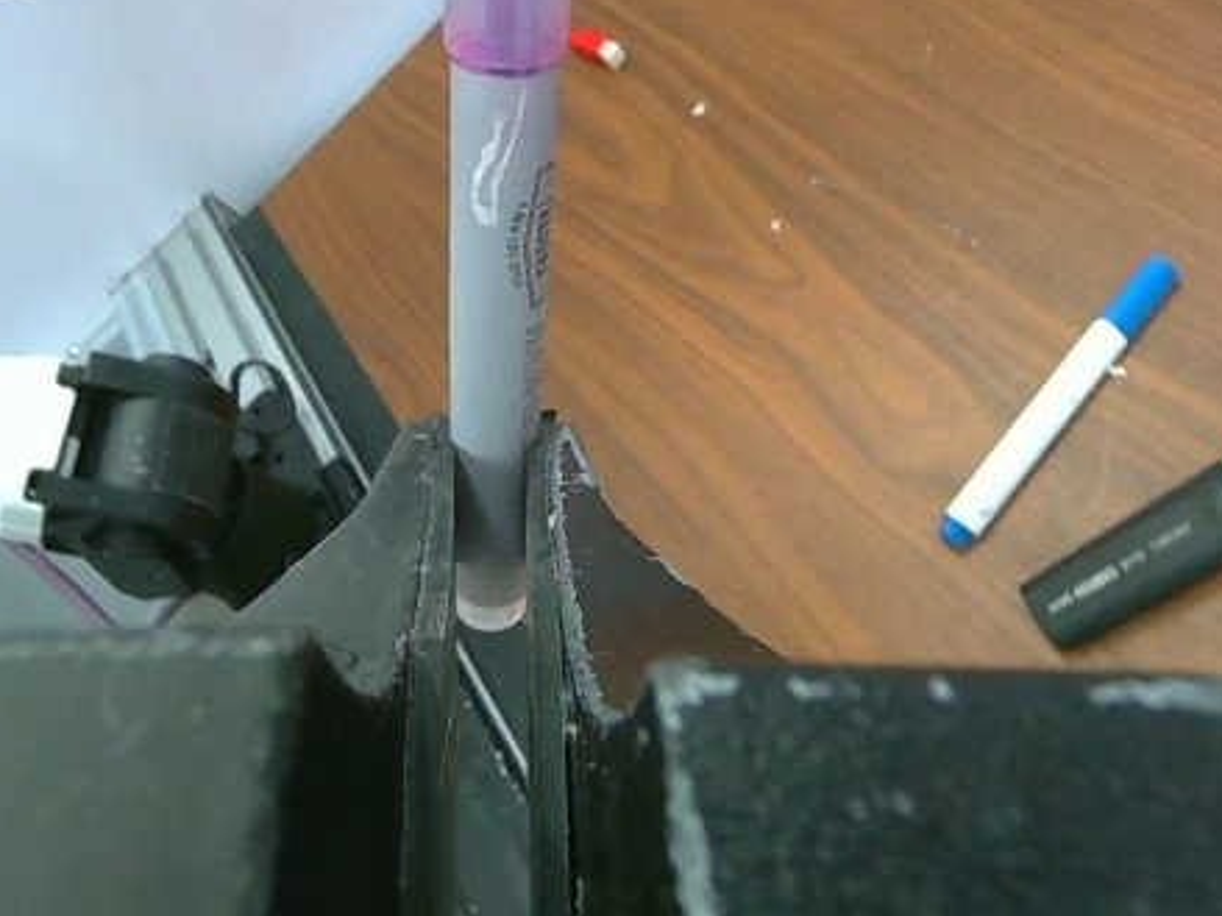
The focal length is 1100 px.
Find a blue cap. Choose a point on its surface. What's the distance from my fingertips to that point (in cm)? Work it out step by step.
Where the fingertips would meet: pixel (492, 444), depth ~ 14.9 cm
Blue cap: pixel (1153, 282), depth ~ 37.5 cm
Forward = object depth - fingertip depth = 37.5 - 14.9 = 22.6 cm
Right of the fingertips ~ 22.6 cm
Down from the fingertips ~ -2.8 cm
Straight-line distance = sqrt(forward**2 + right**2 + down**2) = sqrt(22.6**2 + 22.6**2 + (-2.8)**2) = 32.1 cm
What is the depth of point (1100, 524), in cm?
35.7
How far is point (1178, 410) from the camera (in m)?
0.359
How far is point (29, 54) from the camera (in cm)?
63.8
